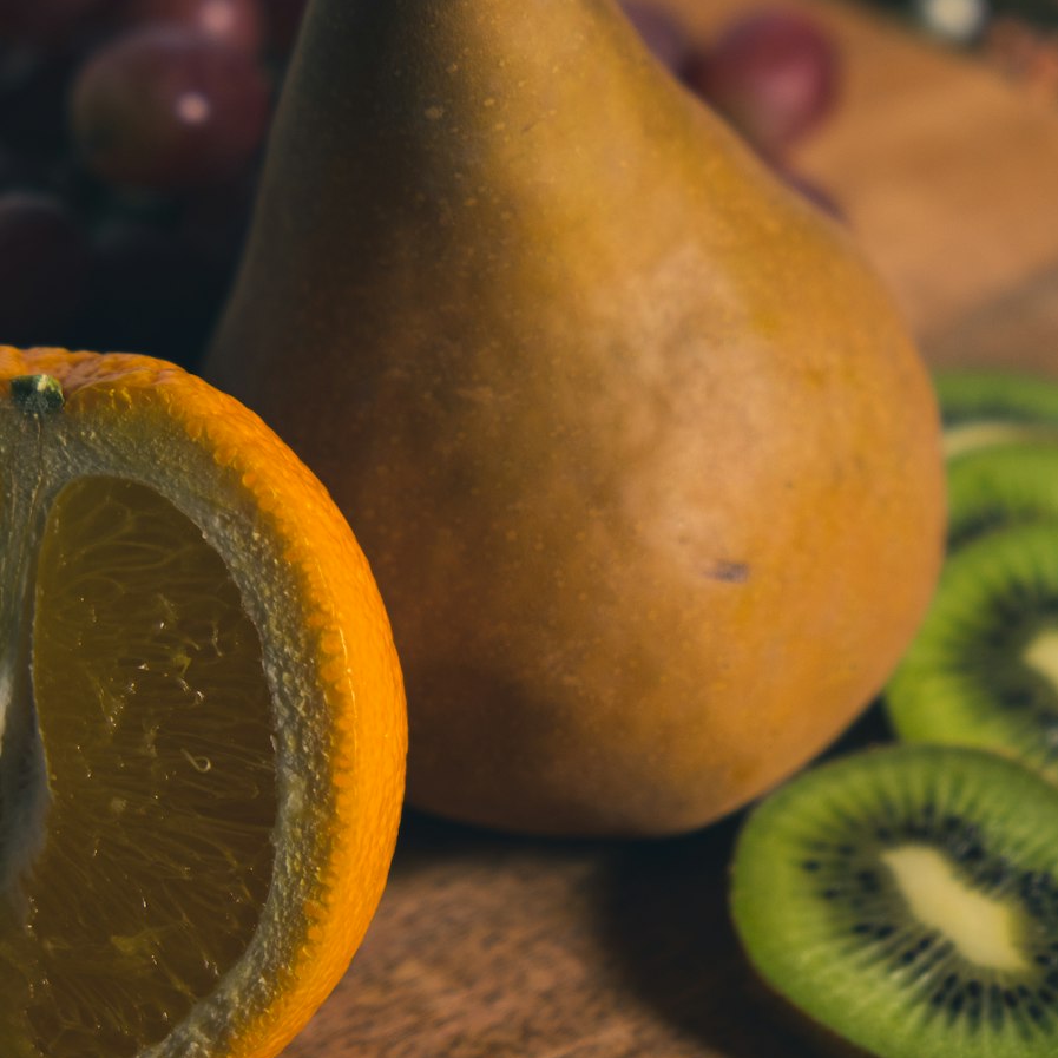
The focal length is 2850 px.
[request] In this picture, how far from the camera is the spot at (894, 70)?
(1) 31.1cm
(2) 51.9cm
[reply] (2) 51.9cm
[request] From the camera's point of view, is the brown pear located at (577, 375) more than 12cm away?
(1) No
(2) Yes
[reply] (2) Yes
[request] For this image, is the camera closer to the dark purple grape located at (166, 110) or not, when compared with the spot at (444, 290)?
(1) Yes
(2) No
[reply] (2) No
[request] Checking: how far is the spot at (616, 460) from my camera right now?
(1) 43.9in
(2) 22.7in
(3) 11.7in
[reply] (3) 11.7in
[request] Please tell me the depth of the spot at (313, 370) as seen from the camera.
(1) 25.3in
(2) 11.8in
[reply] (2) 11.8in
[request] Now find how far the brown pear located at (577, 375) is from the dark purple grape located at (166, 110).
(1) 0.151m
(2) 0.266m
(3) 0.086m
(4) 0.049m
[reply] (3) 0.086m
